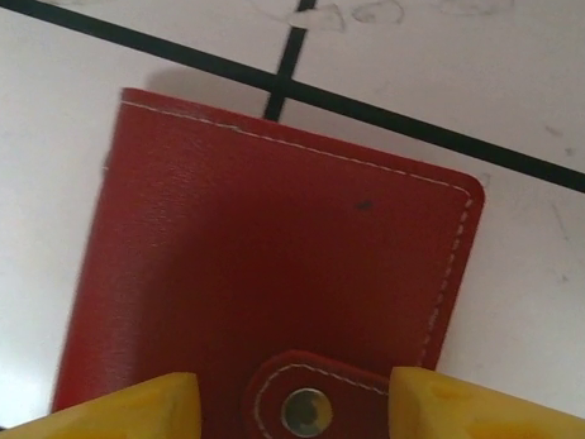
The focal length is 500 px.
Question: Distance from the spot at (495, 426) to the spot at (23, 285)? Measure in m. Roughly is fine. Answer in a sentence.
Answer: Going straight from the spot at (23, 285) to the spot at (495, 426) covers 0.10 m.

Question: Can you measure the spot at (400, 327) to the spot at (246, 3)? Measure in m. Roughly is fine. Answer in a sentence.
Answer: The spot at (400, 327) and the spot at (246, 3) sit about 0.08 m from each other.

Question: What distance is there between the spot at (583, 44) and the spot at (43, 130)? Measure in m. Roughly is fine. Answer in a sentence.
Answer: The straight-line distance between the spot at (583, 44) and the spot at (43, 130) is 0.12 m.

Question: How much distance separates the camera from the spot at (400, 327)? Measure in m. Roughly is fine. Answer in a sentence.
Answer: The range from the camera to the spot at (400, 327) is 0.10 m.

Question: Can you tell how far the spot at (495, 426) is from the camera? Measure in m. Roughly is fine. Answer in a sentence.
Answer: The distance from the camera to the spot at (495, 426) is 0.07 m.

